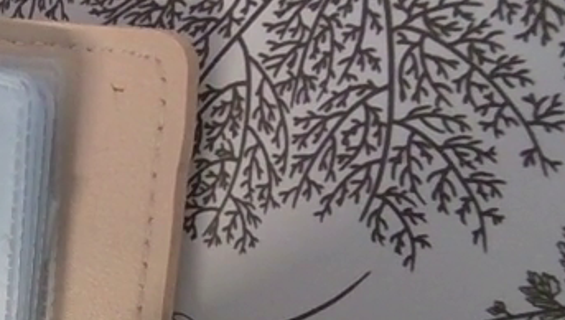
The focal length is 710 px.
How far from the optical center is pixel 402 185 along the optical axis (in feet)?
0.280

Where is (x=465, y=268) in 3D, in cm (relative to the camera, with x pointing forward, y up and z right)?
(8.4, -1.2, 2.0)

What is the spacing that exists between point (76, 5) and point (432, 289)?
2.28 inches

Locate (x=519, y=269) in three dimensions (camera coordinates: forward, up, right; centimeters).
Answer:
(8.3, -1.2, 2.5)

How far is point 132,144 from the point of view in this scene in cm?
8.9

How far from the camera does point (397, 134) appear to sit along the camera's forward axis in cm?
8.5

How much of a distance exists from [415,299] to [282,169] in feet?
0.070

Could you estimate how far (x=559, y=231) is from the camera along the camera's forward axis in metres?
0.082

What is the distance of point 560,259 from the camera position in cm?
8.2

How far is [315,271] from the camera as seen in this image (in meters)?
0.088

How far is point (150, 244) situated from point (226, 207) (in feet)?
0.036

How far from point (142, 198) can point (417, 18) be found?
0.039 meters

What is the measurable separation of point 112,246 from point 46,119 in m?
0.019

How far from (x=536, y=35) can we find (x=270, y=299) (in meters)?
0.042

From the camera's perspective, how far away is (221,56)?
0.090m

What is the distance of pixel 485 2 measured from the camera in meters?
0.082

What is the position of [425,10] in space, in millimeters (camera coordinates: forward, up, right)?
(83, 16, 15)

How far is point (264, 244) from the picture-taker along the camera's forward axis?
9.0cm
